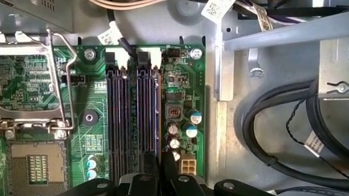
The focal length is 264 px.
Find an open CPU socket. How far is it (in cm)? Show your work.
Pixel: (36, 173)
Endpoints: (8, 171), (64, 169)
Apparent size = sqrt((64 - 8)^2 + (171 - 169)^2) = 56 px
Physical size ≈ 4.0 cm
Distance from the camera = focal length * physical size / apparent size = 264 * 4.0 / 56 = 18.9 cm
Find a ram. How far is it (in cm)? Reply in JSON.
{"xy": [158, 112], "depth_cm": 16.4}
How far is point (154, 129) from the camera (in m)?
0.168
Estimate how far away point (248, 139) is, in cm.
19.6
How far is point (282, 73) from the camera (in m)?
0.196
